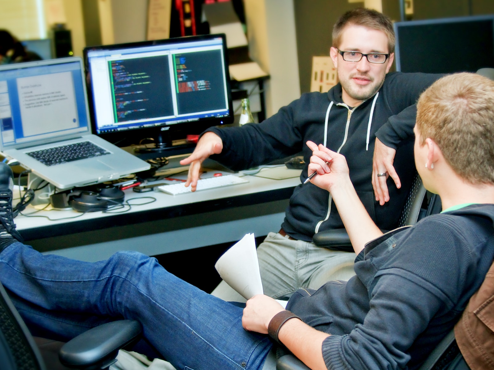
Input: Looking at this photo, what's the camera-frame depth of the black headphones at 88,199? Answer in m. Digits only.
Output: 2.27
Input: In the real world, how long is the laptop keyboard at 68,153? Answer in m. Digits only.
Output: 0.25
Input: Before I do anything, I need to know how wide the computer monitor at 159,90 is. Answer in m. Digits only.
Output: 0.47
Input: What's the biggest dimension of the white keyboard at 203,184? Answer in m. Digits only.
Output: 0.28
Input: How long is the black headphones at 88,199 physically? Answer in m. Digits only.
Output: 0.22
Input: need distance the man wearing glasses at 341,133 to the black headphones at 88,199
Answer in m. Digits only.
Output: 0.77
